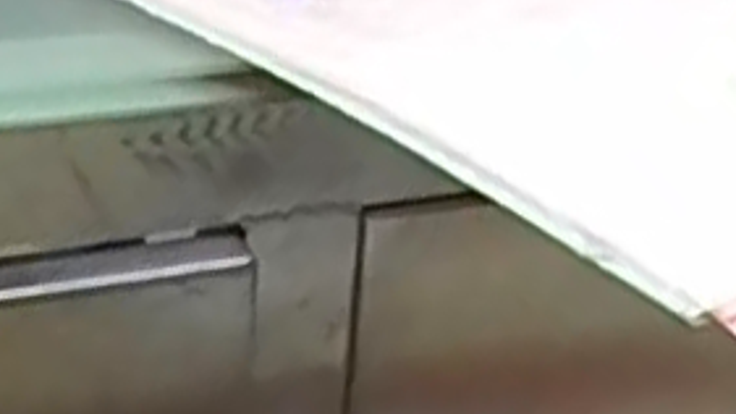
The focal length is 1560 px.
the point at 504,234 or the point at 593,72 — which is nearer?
the point at 593,72

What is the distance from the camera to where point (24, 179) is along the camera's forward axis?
327 millimetres

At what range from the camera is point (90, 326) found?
33.1cm

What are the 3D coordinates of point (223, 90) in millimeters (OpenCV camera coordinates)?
(-31, -25, 335)

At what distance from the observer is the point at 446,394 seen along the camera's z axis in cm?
39.9

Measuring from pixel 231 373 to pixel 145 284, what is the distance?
0.121ft

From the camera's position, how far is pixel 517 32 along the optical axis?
0.360 metres

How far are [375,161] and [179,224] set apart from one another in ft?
0.158

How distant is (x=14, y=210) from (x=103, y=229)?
2.1cm

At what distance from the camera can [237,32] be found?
13.63 inches

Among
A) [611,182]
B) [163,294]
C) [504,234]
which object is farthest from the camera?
[504,234]

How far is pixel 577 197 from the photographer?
29.5 cm

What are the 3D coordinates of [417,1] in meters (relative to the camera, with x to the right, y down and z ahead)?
(0.012, -0.049, 0.371)

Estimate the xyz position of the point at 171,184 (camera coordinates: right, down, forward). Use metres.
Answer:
(-0.043, -0.005, 0.340)

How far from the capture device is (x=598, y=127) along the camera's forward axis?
320 millimetres

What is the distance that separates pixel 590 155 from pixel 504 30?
0.199 ft

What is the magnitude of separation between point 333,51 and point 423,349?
8.7 centimetres

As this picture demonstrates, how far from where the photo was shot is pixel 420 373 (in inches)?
15.42

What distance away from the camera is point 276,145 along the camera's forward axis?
13.64 inches

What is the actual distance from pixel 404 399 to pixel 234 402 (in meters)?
0.049

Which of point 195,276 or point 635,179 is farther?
point 195,276

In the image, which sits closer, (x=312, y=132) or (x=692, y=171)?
(x=692, y=171)

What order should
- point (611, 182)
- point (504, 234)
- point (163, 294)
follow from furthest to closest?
1. point (504, 234)
2. point (163, 294)
3. point (611, 182)
